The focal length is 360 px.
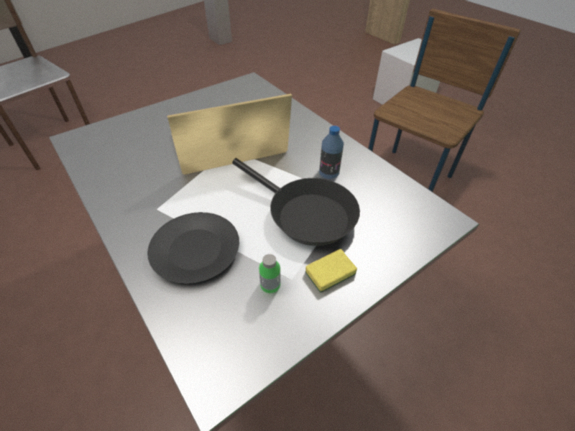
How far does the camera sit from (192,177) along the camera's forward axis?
1104mm

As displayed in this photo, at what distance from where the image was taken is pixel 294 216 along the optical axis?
989mm

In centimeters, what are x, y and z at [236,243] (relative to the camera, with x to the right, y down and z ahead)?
(-12.8, 7.0, 90.4)

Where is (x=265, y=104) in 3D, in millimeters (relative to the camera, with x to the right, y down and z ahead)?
(-62, -312, 1008)

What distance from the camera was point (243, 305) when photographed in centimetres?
80.6

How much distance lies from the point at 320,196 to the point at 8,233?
1742 mm

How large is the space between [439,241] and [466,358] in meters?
0.775

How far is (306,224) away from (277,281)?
21.8 centimetres

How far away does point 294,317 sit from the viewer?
0.788m

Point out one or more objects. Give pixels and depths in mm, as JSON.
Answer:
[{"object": "laptop", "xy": [231, 133], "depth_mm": 1046}, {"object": "plate", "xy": [193, 247], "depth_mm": 912}, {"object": "pan", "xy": [310, 208], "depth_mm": 1011}, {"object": "bottle", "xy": [331, 154], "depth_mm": 1038}]

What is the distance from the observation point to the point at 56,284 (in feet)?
5.402

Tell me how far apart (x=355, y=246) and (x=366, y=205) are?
158 mm

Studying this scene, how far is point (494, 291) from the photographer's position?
1.650m

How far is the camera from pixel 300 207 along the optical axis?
1.012m

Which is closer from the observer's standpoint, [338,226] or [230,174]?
[338,226]

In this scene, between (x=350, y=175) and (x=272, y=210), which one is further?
(x=350, y=175)

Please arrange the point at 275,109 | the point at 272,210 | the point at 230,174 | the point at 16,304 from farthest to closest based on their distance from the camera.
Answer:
the point at 16,304 > the point at 230,174 > the point at 275,109 > the point at 272,210

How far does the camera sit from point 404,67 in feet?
8.104
